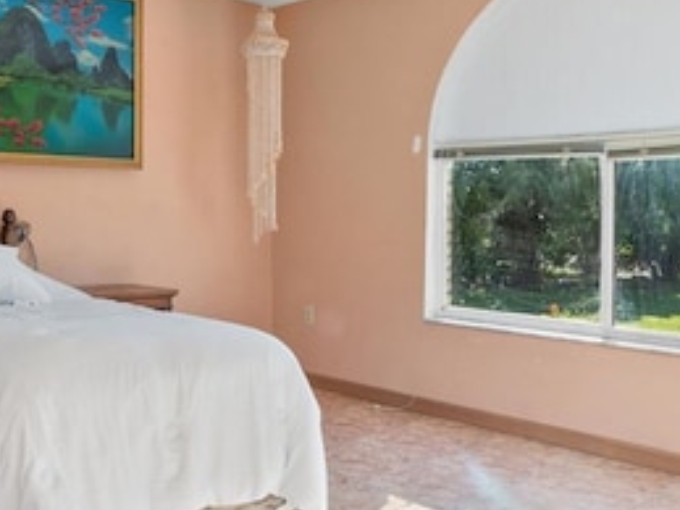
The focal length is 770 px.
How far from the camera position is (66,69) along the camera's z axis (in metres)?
3.97

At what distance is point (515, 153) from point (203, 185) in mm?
1896

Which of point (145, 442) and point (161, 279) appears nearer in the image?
point (145, 442)

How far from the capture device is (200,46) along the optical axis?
476cm

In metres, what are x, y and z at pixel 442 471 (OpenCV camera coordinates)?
(0.43, 0.96, 3.55)

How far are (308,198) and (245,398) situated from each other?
2.85m

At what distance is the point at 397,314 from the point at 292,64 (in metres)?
1.81

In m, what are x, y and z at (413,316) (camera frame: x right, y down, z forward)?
(0.40, 0.35, 4.57)

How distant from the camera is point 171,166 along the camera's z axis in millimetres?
4623

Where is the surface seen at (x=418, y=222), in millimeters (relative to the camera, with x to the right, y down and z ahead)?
(426, -195, 4529)

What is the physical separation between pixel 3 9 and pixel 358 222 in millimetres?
2378

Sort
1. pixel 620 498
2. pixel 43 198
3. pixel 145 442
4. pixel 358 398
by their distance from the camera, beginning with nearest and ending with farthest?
1. pixel 145 442
2. pixel 620 498
3. pixel 43 198
4. pixel 358 398

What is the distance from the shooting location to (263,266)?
528 cm

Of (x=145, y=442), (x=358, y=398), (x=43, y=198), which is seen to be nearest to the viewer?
(x=145, y=442)

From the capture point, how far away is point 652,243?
12.8 ft

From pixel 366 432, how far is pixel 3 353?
2.42 m

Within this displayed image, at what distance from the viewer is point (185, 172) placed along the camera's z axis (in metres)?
4.70

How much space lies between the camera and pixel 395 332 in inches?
183

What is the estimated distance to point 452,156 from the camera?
4468mm

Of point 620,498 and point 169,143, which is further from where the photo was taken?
point 169,143

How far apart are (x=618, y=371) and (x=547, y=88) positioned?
4.73 ft

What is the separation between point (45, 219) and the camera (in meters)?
3.99
